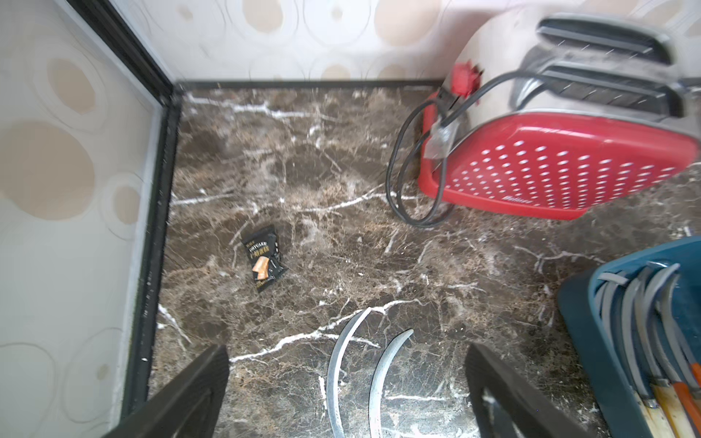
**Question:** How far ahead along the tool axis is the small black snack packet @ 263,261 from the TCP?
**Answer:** 22.5cm

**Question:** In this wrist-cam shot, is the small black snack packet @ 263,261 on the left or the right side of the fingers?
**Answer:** Left

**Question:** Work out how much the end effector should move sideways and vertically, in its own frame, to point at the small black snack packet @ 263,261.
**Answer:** 12.0cm left; 12.2cm down

